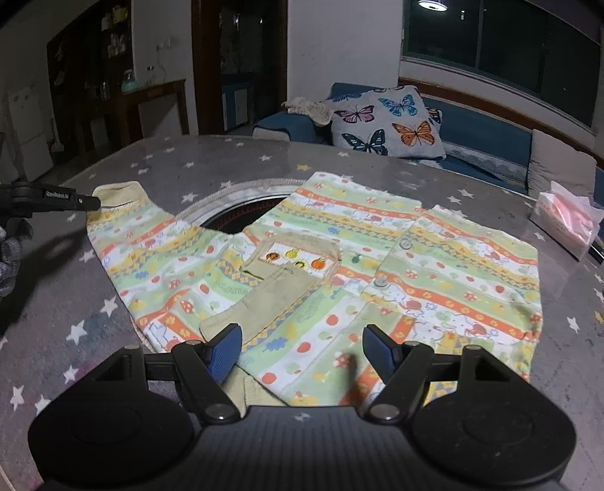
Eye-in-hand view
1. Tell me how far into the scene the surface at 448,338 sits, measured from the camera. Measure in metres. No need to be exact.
I'd estimate 0.19 m.
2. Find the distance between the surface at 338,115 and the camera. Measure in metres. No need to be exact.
Somewhere near 1.43 m.
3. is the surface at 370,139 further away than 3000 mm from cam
No.
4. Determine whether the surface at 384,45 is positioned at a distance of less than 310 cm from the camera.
Yes.
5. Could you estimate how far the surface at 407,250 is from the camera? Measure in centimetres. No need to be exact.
29 cm from the camera.
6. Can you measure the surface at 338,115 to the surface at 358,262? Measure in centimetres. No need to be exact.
I get 143 cm.
